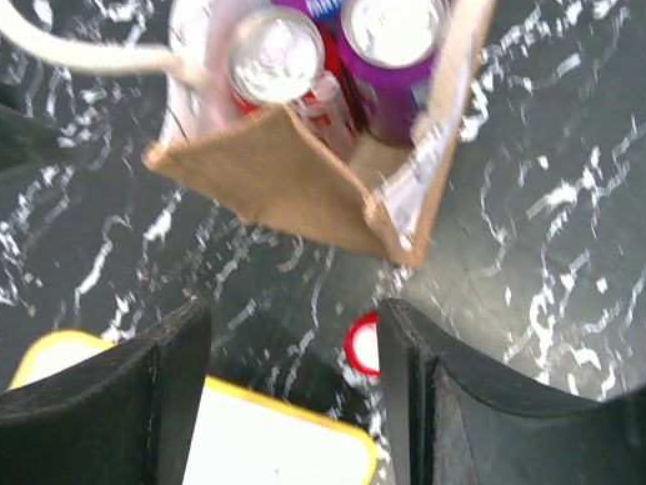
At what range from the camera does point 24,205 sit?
16.59 inches

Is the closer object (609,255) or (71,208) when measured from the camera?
(609,255)

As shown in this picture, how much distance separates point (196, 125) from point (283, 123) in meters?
0.046

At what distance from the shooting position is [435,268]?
34.3 cm

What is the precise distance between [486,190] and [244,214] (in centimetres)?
17.1

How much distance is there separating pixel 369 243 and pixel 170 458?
247 mm

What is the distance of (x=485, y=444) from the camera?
0.064 metres

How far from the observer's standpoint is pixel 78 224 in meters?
0.408

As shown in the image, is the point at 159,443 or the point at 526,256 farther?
the point at 526,256

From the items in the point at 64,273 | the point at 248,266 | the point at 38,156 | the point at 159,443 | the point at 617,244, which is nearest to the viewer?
the point at 159,443

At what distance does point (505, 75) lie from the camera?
35.2 cm

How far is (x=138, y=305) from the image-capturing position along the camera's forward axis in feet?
1.266

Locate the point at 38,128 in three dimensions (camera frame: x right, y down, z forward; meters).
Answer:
(-0.102, -0.041, 0.174)

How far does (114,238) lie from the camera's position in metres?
0.399

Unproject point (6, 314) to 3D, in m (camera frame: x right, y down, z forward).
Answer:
(-0.268, 0.061, 0.410)

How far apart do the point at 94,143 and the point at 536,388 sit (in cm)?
42.0

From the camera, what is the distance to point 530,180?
0.338 metres

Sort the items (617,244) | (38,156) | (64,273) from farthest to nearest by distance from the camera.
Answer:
(64,273)
(617,244)
(38,156)

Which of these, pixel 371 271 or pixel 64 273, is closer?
pixel 371 271

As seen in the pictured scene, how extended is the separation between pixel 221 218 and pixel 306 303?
9.5cm

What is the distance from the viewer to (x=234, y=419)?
276 mm

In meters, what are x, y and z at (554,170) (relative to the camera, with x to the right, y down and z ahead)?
(0.158, -0.049, 0.336)

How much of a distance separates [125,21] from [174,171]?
0.260 m
